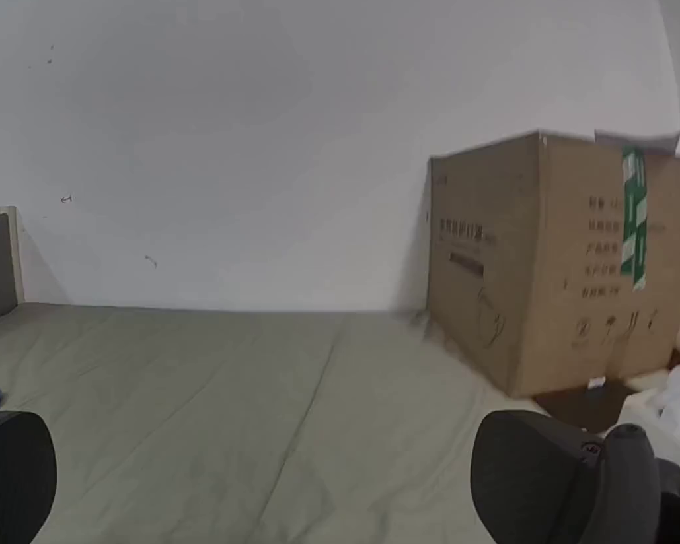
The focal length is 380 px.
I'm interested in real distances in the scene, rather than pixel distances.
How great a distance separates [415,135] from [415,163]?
0.297ft

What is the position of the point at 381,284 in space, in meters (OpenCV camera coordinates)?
(0.139, 0.043, 1.251)

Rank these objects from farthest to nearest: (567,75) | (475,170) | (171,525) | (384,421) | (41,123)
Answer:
1. (567,75)
2. (41,123)
3. (475,170)
4. (384,421)
5. (171,525)

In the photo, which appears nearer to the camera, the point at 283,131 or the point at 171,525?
the point at 171,525

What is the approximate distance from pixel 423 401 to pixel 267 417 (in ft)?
0.962

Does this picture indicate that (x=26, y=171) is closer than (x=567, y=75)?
Yes

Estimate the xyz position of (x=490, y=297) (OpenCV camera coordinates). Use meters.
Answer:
(0.340, 0.060, 0.812)

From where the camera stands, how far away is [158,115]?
105.5cm

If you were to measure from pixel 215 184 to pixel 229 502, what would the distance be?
3.148 ft

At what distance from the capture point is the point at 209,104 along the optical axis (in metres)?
1.068

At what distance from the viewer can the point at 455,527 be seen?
385 millimetres

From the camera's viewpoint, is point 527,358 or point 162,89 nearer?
point 527,358

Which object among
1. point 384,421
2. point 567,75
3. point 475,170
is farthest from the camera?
point 567,75

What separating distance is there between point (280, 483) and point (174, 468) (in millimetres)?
151

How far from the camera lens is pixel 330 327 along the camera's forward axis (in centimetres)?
107.8

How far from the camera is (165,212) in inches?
44.23

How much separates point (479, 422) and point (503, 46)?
1218 mm

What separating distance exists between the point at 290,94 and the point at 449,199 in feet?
1.930

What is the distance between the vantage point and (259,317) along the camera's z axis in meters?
1.135

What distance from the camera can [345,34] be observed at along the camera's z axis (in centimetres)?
106.8

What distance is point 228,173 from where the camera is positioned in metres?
1.123

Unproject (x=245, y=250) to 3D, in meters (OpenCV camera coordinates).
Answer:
(-0.303, -0.068, 1.178)

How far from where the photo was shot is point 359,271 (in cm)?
123.4
